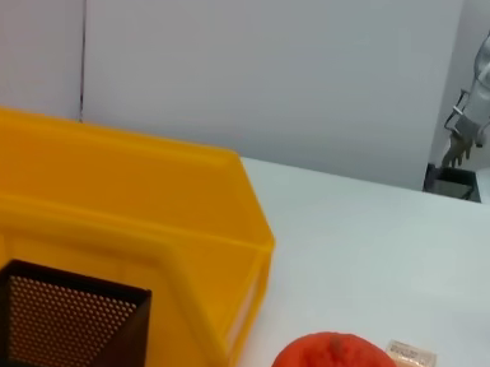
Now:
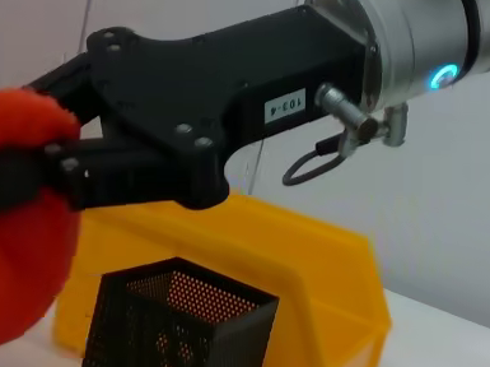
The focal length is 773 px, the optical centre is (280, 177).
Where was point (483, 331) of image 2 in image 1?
[357, 188]
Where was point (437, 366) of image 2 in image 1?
[321, 248]
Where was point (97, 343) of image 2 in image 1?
out of view
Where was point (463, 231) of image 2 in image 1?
[323, 81]
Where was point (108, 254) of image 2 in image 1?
out of view
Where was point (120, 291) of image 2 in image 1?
out of view
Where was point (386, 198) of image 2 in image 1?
[236, 57]
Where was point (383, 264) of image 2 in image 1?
[244, 128]
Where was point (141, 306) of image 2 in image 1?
out of view
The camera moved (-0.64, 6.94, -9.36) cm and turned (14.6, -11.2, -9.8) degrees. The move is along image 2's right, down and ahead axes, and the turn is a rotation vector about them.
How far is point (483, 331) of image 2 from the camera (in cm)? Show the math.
Same point in image 1: (357, 188)
Lens distortion: small
Without the rotation = (357, 188) rotated by (-14.6, 11.2, 9.8) degrees = (500, 422)
Disparity in y = 422 - 331 = 91 px
Pixels from centre = 422 - 177 = 245 px
Depth = (focal length * move down - pixels from centre * move ahead) / disparity = (773 * 6.94 - 245 * (-9.36)) / 91 = (5364.62 - (-2293.2)) / 91 = 7657.82 / 91 = 84.2 cm
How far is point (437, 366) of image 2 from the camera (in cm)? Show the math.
Same point in image 1: (321, 248)
Lens distortion: small
Without the rotation = (321, 248) rotated by (-14.6, 11.2, 9.8) degrees = (451, 481)
Disparity in y = 481 - 366 = 115 px
Pixels from centre = 481 - 177 = 304 px
Depth = (focal length * move down - pixels from centre * move ahead) / disparity = (773 * 6.94 - 304 * (-9.36)) / 115 = (5364.62 - (-2845.44)) / 115 = 8210.06 / 115 = 71.4 cm
